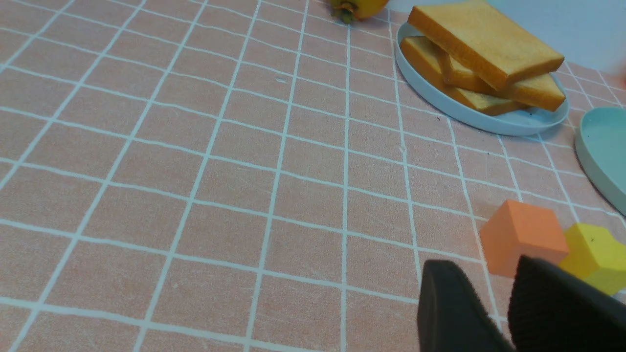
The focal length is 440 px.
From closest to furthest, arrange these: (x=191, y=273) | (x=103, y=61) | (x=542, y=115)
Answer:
(x=191, y=273) < (x=103, y=61) < (x=542, y=115)

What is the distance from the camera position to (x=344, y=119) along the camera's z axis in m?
0.360

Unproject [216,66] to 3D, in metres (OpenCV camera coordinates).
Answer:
(-0.080, -0.092, 0.354)

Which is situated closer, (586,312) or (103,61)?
(586,312)

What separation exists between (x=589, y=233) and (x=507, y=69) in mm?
157

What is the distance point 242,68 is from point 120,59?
0.092 m

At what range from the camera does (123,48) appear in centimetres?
33.1

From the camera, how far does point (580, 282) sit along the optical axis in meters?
0.103

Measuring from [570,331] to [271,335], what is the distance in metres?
0.150

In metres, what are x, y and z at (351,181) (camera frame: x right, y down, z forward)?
(0.025, 0.000, 0.311)

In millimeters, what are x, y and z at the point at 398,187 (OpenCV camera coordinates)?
(61, 4, 324)

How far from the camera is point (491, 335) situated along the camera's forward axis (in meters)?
0.086

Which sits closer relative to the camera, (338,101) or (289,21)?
(338,101)

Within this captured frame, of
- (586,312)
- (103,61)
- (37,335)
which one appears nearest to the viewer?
(586,312)

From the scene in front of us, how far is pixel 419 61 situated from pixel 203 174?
0.848 feet

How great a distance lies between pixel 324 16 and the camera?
0.482 metres

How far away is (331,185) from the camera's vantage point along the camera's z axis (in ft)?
0.990

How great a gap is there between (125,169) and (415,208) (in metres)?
0.191

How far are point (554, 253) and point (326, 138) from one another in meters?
0.170

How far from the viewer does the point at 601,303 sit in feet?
0.314

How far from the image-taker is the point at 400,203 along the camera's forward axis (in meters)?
0.312

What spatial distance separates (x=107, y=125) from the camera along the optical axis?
27.4 cm

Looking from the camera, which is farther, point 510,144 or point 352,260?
point 510,144
